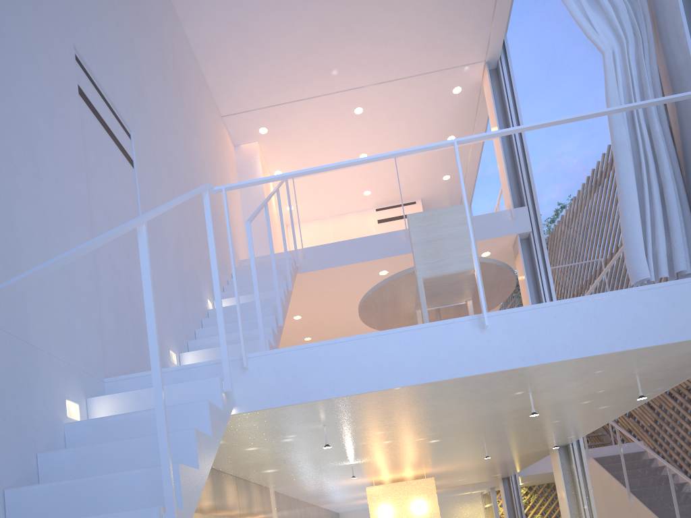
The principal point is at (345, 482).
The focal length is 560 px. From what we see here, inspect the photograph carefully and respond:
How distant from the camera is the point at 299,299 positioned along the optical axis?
3888 millimetres

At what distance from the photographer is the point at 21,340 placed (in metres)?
1.24

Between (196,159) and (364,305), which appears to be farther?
(196,159)

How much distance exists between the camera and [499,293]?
2.17 metres

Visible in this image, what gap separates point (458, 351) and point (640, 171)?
807mm

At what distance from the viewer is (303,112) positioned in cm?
375

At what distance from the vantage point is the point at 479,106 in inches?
154

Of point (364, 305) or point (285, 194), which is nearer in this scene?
point (364, 305)

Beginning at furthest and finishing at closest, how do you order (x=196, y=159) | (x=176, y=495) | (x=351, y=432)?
(x=196, y=159) → (x=351, y=432) → (x=176, y=495)

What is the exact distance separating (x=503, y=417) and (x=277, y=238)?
2.81 metres

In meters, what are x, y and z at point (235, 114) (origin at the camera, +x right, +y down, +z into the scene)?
(-0.73, -2.44, 3.68)

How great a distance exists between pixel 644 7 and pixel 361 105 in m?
2.51

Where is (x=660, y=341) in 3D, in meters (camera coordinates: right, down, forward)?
(0.82, -0.37, 1.44)

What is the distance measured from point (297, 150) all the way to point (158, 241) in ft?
8.09

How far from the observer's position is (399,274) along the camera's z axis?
1.92m

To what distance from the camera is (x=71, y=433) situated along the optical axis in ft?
4.42

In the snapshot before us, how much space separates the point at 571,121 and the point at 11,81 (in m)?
1.44

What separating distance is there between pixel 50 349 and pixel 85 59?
1.12 m

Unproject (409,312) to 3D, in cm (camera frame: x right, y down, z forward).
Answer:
(26, -68, 224)

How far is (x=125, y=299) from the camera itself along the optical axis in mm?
1820

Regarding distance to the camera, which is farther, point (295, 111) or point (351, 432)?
point (295, 111)

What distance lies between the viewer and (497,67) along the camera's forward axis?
3570 mm

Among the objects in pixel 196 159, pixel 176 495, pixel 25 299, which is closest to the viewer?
pixel 176 495
